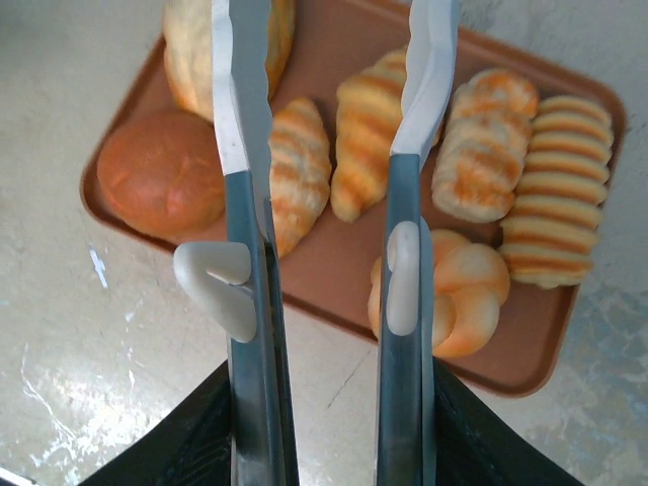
[request] Placing cropped thumbnails of the knot bun located at (456, 294) and the pale loaf located at (187, 51) side by side in their original left-to-right order, which would be at the left end, the pale loaf located at (187, 51) or the knot bun located at (456, 294)?
[reply] the pale loaf
[request] Which direction in the camera image, left or right, would you advise sending the gripper so it ends up nearer the knot bun located at (456, 294)?
[reply] right
[request] If the camera pans left, does the pale loaf located at (187, 51) leave the frame later or earlier than whatever is at the centre right now?
[reply] later
[request] Suppose a robot must pull the round bun located at (162, 172), not push it, so it lines up with the image centre. Which side of the round bun located at (162, 172) should the gripper hold, right or left?
[reply] right
